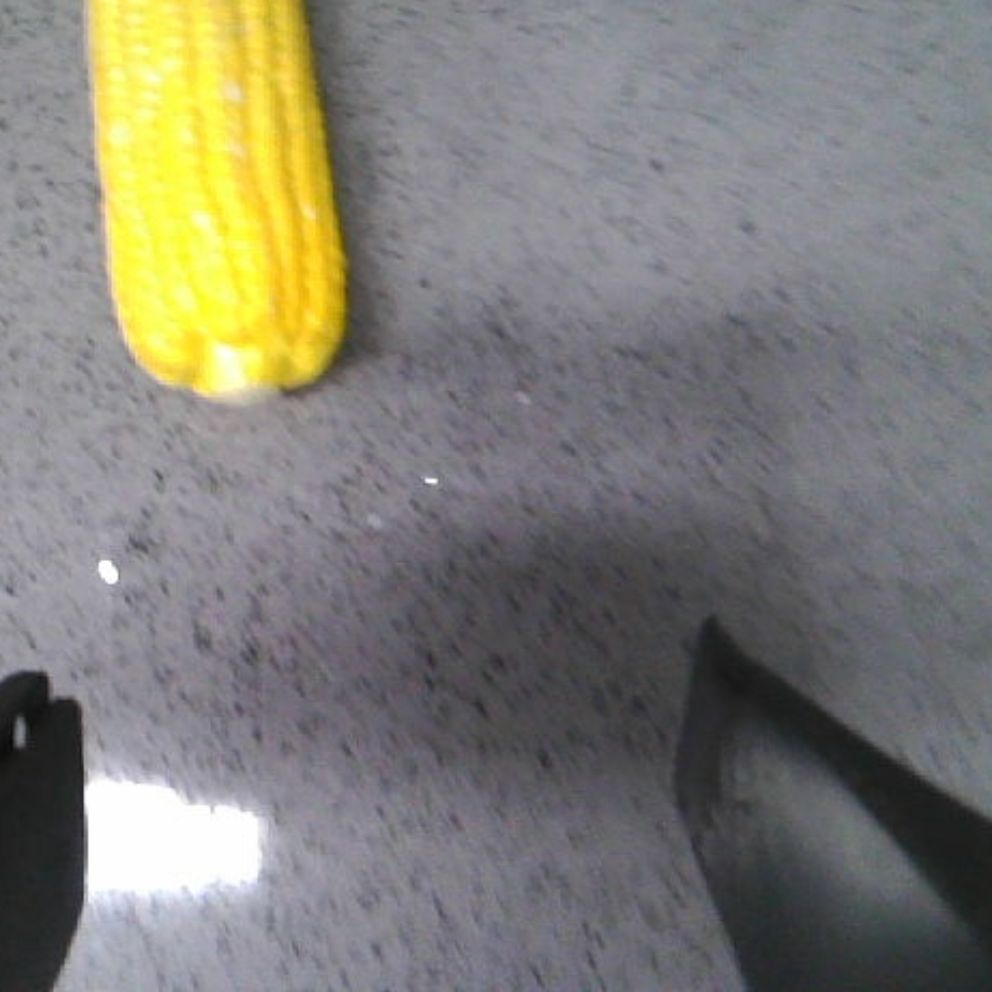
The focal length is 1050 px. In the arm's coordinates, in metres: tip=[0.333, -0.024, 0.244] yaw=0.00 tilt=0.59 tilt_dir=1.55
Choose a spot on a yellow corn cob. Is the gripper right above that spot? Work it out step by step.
Yellow corn cob: pixel (222, 228)
Going straight down, the gripper lands at: (373, 718)
Offset right in the image ≈ -0.029 m
Offset up in the image ≈ 0.098 m
Image right, in the arm's axes = (cos(yaw), sin(yaw)) = (cos(0.00), sin(0.00)) = (1.000, 0.000)
Image up, in the arm's axes = (-sin(yaw), cos(yaw)) = (0.000, 1.000)
Move = offset right × image right + offset up × image up = -0.029 × (1.000, 0.000) + 0.098 × (0.000, 1.000) = (-0.029, 0.098) m
Target = tip + move = (0.333, -0.024) + (-0.029, 0.098) = (0.304, 0.074) m
Length of the move = √((-0.029)² + 0.098²) = 0.102 m
Lined up (within 0.02 m)? 0.102 ≥ 0.02, so no
